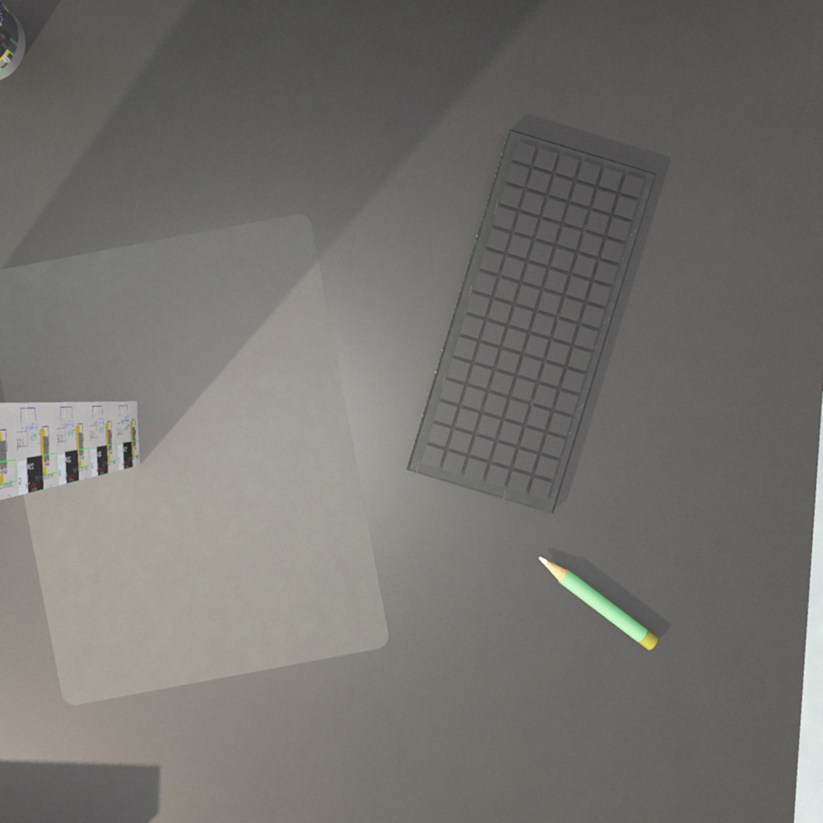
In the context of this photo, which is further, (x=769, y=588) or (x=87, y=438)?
(x=769, y=588)

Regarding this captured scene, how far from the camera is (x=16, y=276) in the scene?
2.718 ft

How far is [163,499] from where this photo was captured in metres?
0.831

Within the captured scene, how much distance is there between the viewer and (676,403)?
0.830 m

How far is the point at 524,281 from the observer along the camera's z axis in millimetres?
812

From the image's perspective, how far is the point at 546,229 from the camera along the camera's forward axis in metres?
0.811

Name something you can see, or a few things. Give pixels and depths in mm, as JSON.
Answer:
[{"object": "marker", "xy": [602, 605], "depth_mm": 820}]

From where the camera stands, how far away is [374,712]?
0.834 m

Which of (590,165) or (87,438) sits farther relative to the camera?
(590,165)

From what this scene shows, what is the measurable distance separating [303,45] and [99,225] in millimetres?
233

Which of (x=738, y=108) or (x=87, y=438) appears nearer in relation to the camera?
(x=87, y=438)

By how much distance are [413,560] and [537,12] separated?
481 mm

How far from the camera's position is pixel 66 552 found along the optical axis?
2.729ft

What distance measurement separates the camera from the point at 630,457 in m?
0.831

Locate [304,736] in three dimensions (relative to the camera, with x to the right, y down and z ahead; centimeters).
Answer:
(-9.3, 28.1, 83.4)

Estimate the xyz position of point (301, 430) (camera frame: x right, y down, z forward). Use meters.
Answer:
(-0.094, 0.016, 0.830)

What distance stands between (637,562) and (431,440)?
0.208 m

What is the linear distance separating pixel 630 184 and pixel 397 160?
0.197m
